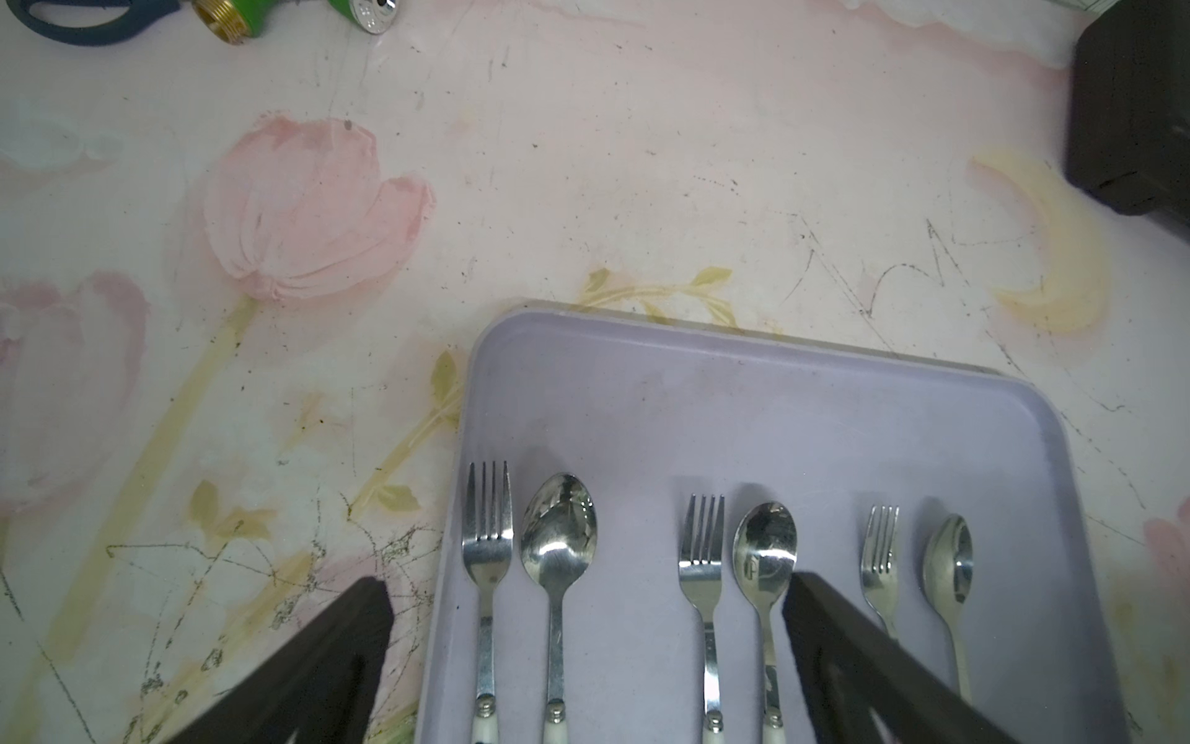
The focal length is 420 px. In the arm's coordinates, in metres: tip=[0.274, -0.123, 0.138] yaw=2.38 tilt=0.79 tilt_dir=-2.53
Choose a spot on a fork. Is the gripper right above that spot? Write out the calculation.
Fork: pixel (489, 513)
Where the gripper would land: (546, 550)
Offset right in the image ~ -0.027 m
Offset up in the image ~ 0.016 m
Image right, in the arm's axes = (cos(yaw), sin(yaw)) = (cos(2.38), sin(2.38)) = (-0.724, 0.690)
Image up, in the arm's axes = (-sin(yaw), cos(yaw)) = (-0.690, -0.724)
Move = offset right * image right + offset up * image up = -0.027 * (-0.724, 0.690) + 0.016 * (-0.690, -0.724) = (0.009, -0.030) m
Goal = tip + move = (0.274, -0.123) + (0.009, -0.030) = (0.283, -0.153) m
Distance to move = sqrt(0.009**2 + (-0.030)**2) = 0.031 m
Lined up (within 0.02 m)? 0.031 >= 0.02, so no
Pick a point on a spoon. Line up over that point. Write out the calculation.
Spoon: pixel (559, 515)
Where the gripper would land: (546, 550)
Offset right in the image ~ 0.005 m
Offset up in the image ~ 0.015 m
Image right, in the arm's axes = (cos(yaw), sin(yaw)) = (cos(2.38), sin(2.38)) = (-0.724, 0.690)
Image up, in the arm's axes = (-sin(yaw), cos(yaw)) = (-0.690, -0.724)
Move = offset right * image right + offset up * image up = 0.005 * (-0.724, 0.690) + 0.015 * (-0.690, -0.724) = (-0.014, -0.007) m
Goal = tip + move = (0.274, -0.123) + (-0.014, -0.007) = (0.260, -0.130) m
Distance to move = sqrt((-0.014)**2 + (-0.007)**2) = 0.016 m
Lined up before moving (within 0.02 m)? 0.016 < 0.02, so yes
